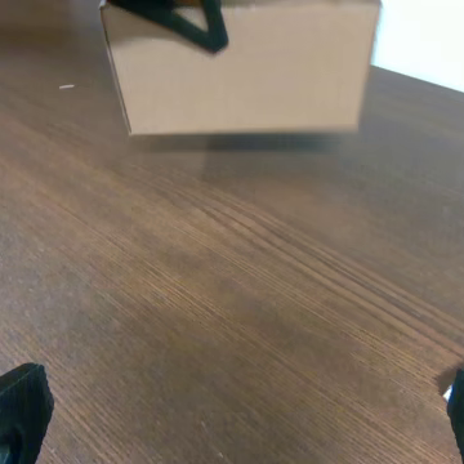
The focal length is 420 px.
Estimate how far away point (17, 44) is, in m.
0.627
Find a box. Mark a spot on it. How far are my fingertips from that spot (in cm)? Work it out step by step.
Where the fingertips would meet: pixel (250, 384), depth: about 9.5 cm
Box: pixel (279, 84), depth: about 31.6 cm
Forward = object depth - fingertip depth = 31.6 - 9.5 = 22.1 cm
Right of the fingertips: about 2.1 cm
Down from the fingertips: about -14.6 cm
Total distance = sqrt(forward^2 + right^2 + down^2) = sqrt(22.1^2 + 2.1^2 + (-14.6)^2) = 26.6 cm
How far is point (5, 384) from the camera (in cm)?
7.9
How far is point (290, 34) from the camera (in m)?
0.292
